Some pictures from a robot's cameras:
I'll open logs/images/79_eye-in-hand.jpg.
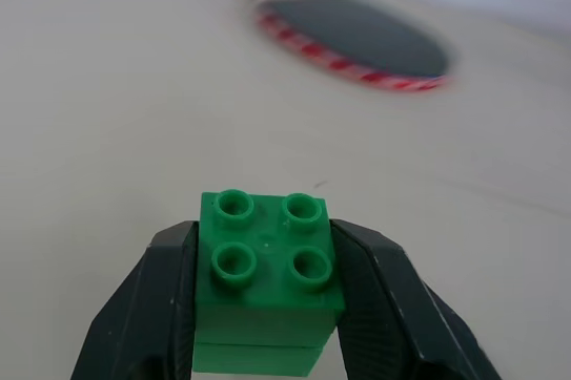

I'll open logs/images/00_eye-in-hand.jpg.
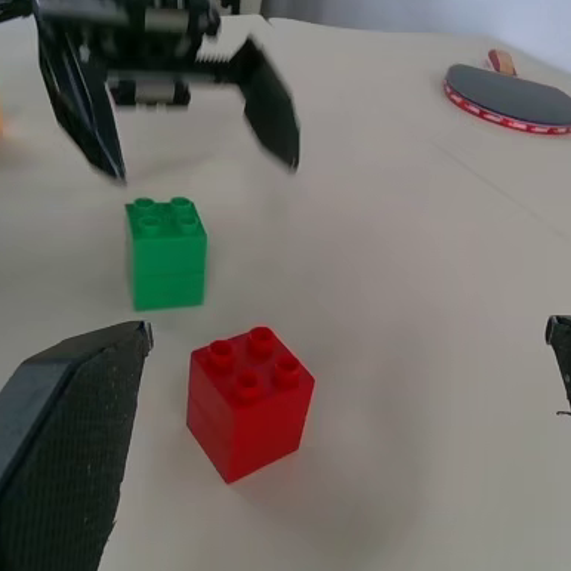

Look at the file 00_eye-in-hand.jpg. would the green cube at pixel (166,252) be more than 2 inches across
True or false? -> false
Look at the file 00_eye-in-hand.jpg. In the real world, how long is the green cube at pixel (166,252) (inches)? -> I make the green cube at pixel (166,252) about 1.9 inches.
